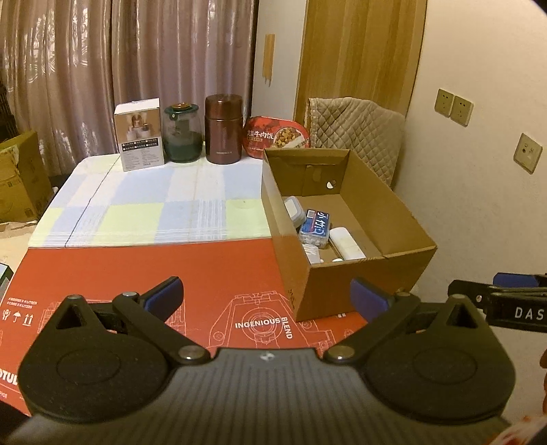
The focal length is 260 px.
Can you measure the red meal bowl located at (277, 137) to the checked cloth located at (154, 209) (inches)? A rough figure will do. That's roughly 16 inches.
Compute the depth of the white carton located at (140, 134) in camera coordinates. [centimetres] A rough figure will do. Maybe 63 centimetres.
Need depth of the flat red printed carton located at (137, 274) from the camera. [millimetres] The camera is 408 millimetres from the flat red printed carton located at (137, 274).
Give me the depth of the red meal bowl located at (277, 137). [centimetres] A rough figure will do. Close to 74 centimetres.
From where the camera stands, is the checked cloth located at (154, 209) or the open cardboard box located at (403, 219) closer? The open cardboard box sits closer.
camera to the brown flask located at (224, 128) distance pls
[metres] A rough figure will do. I'd estimate 0.68 metres.
